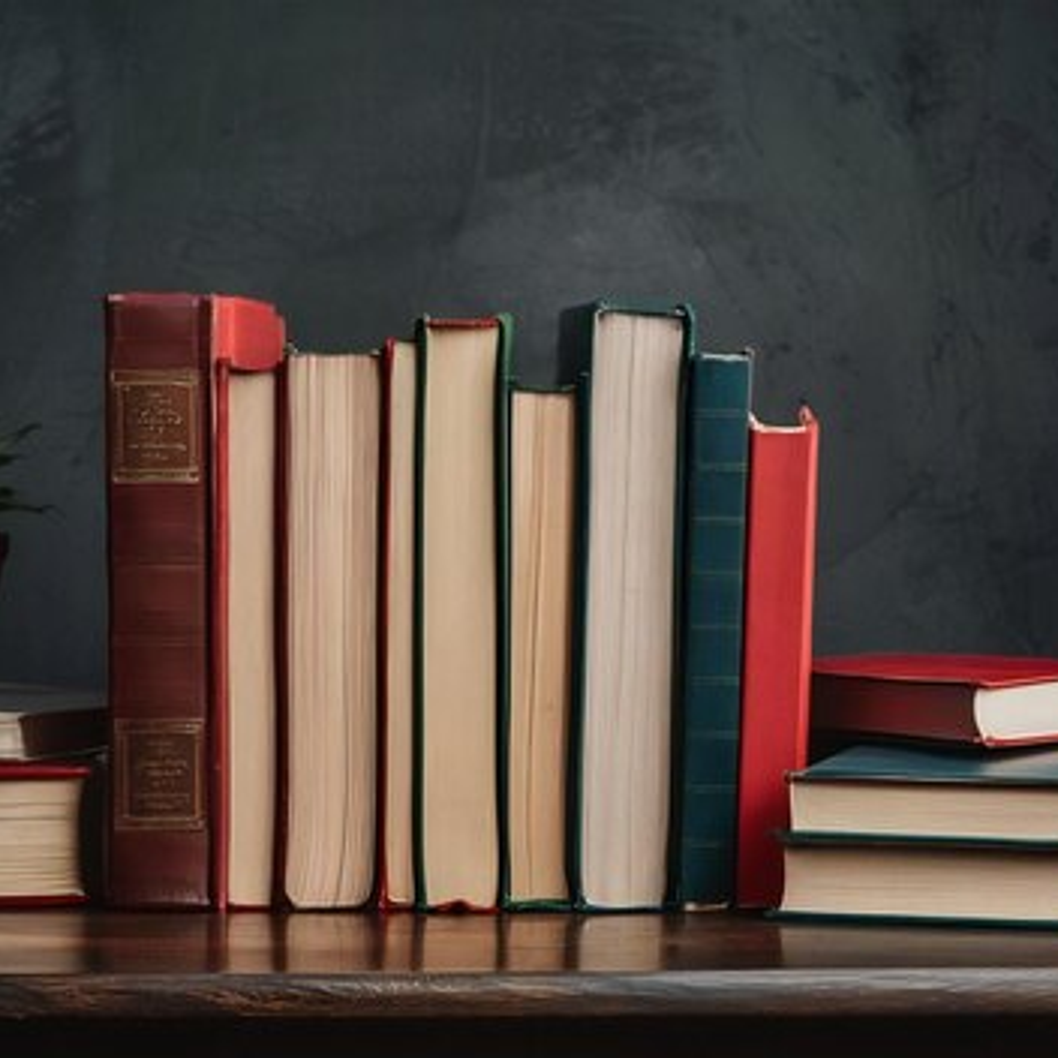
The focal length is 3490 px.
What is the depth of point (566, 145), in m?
1.89
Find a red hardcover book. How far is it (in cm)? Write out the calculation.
Position in the image: (178, 590)
Edge pixels: (172, 903), (184, 296)
Size in pixels = sqrt((184 - 172)^2 + (903 - 296)^2) = 607 px
Physical size: about 23.7 cm
Distance = focal length * physical size / size in pixels = 3490 * 23.7 / 607 = 136.3 cm
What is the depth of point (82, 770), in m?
1.37
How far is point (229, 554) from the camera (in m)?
1.36
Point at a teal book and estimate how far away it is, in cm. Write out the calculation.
Position in the image: (626, 596)
Edge pixels: (620, 909), (632, 308)
Size in pixels = sqrt((632 - 620)^2 + (909 - 308)^2) = 601 px
Physical size: about 23.5 cm
Distance = focal length * physical size / size in pixels = 3490 * 23.5 / 601 = 136.5 cm
